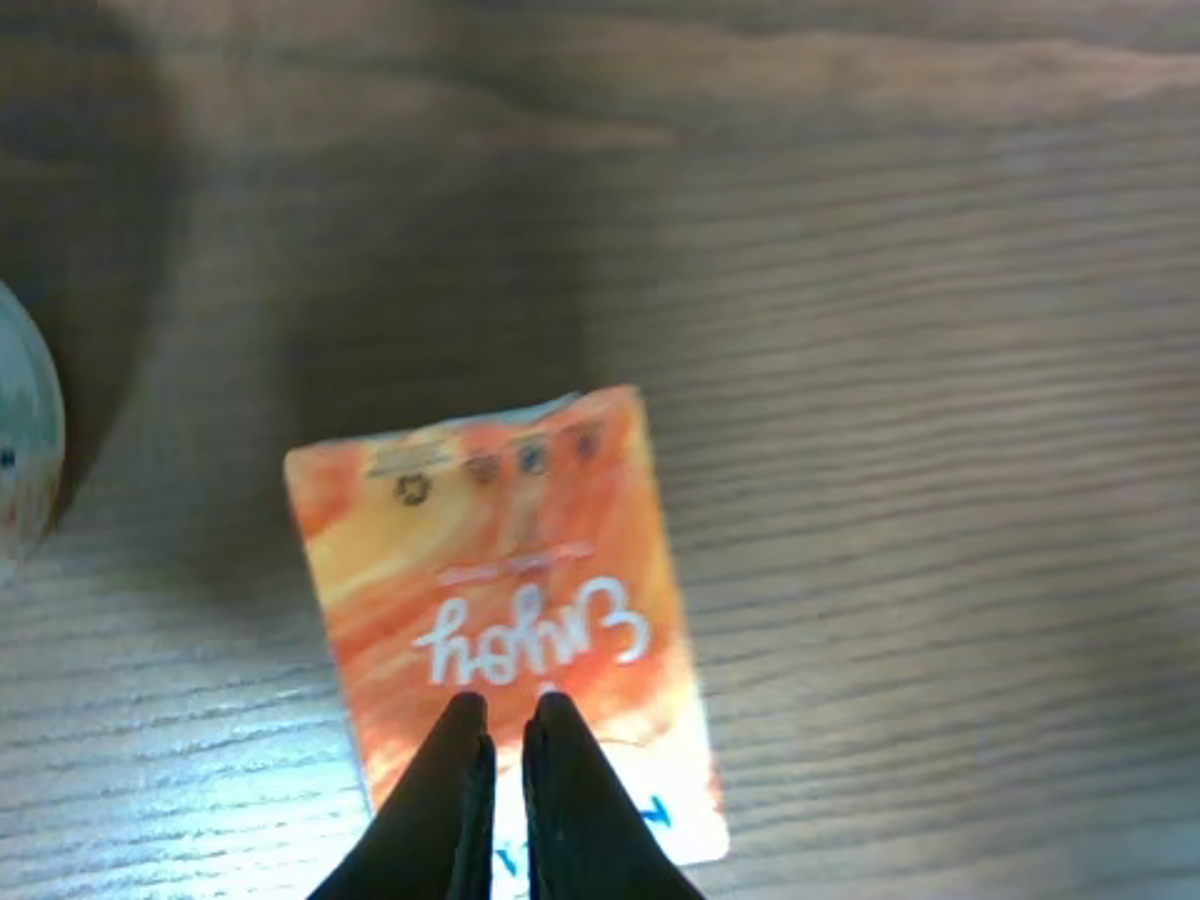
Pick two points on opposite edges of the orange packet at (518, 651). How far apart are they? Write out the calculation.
Physical size ≈ 4.8 cm
Endpoints: (342, 687), (682, 618)
Size in pixels = √((682 − 342)² + (687 − 618)²) = 347 px
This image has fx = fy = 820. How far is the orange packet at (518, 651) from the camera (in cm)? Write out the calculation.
Distance from the camera = focal length × physical size ÷ size in pixels = 820 × 4.8 ÷ 347 = 11.3 cm
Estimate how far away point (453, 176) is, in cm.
13.5
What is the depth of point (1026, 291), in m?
0.152
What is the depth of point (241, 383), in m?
0.130
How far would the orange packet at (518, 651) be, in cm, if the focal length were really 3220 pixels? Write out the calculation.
Distance from the camera = focal length × physical size ÷ size in pixels = 3220 × 4.8 ÷ 347 = 44.5 cm
